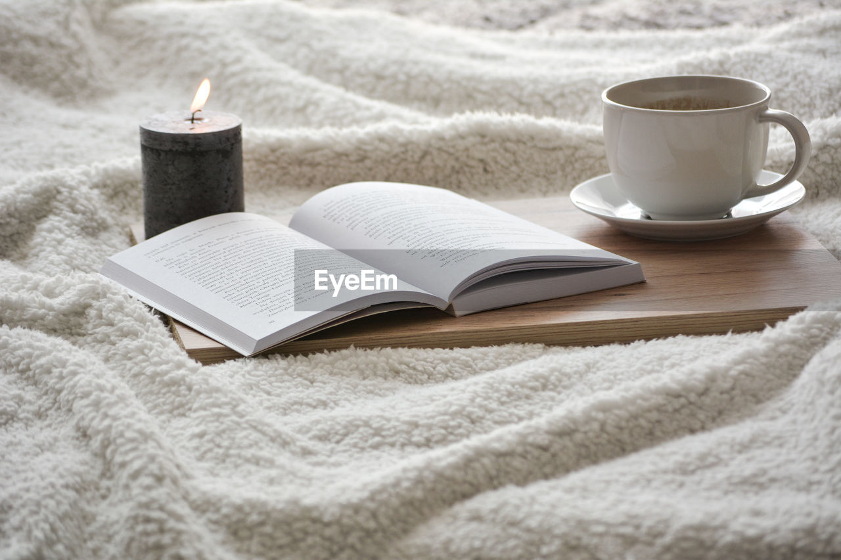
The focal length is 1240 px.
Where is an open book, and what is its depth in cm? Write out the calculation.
Location: (357, 266)
Edge pixels: (104, 274), (634, 261)
Size in the image = sqrt((634 - 104)**2 + (274 - 261)**2) = 530 px
Real size ~ 30.6 cm
Distance from the camera = focal length * real size / size in the image = 1240 * 30.6 / 530 = 71.6 cm
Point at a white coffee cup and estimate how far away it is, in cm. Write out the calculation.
Location: (694, 143)
Edge pixels: (604, 141), (810, 146)
Size in the image = sqrt((810 - 604)**2 + (146 - 141)**2) = 206 px
Real size ~ 12.3 cm
Distance from the camera = focal length * real size / size in the image = 1240 * 12.3 / 206 = 74.0 cm
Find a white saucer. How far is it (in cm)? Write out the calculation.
Location: (682, 231)
Edge pixels: (573, 203), (801, 199)
Size in the image = sqrt((801 - 573)**2 + (203 - 199)**2) = 228 px
Real size ~ 14.3 cm
Distance from the camera = focal length * real size / size in the image = 1240 * 14.3 / 228 = 77.8 cm
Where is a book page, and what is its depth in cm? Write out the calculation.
Location: (434, 234)
Edge pixels: (295, 215), (623, 260)
Size in the image = sqrt((623 - 295)**2 + (260 - 215)**2) = 331 px
Real size ~ 19.7 cm
Distance from the camera = focal length * real size / size in the image = 1240 * 19.7 / 331 = 73.8 cm
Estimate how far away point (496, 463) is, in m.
0.575
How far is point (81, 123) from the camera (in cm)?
103.3
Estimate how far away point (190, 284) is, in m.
0.705
